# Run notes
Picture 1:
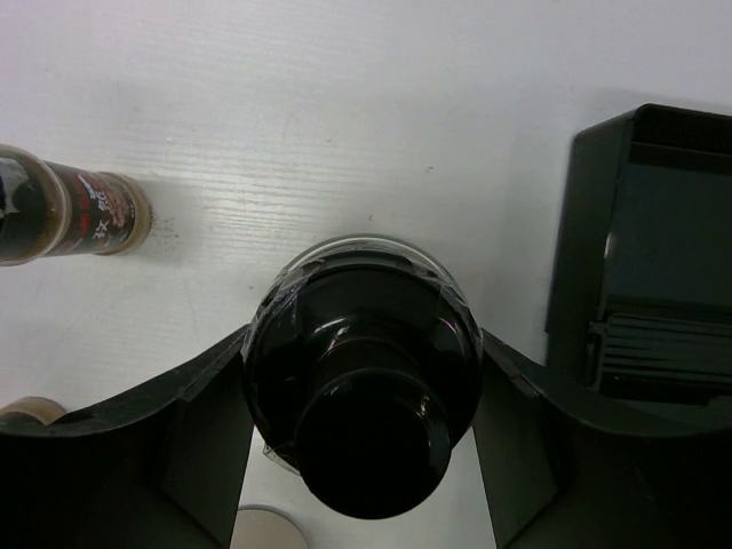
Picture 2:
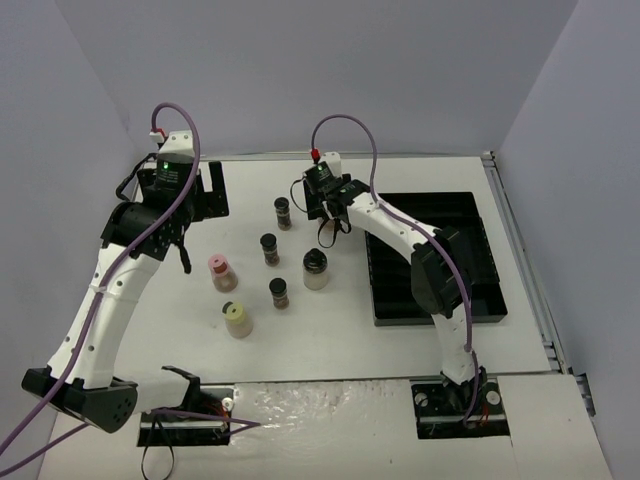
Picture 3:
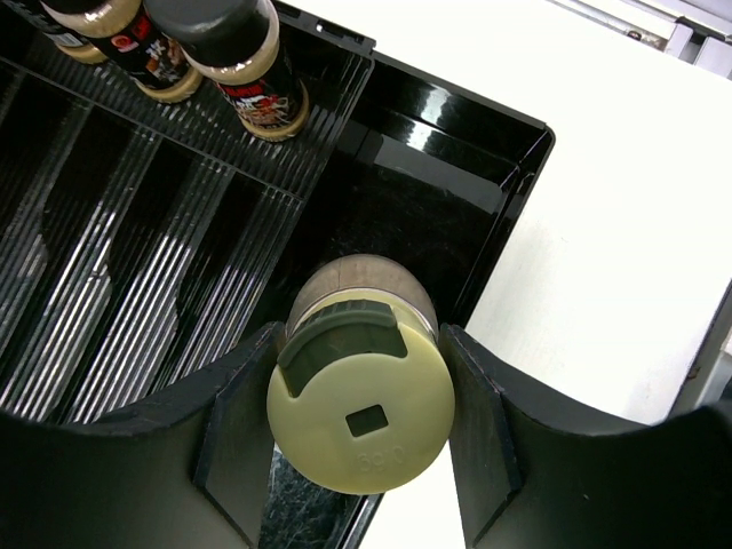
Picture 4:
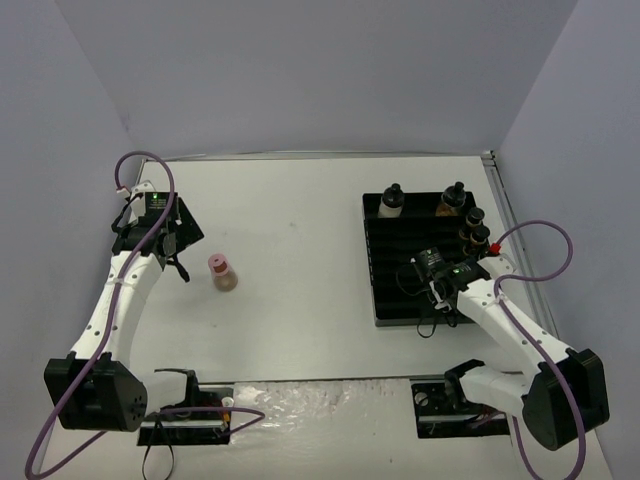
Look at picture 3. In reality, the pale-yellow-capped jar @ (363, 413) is 4 cm wide.
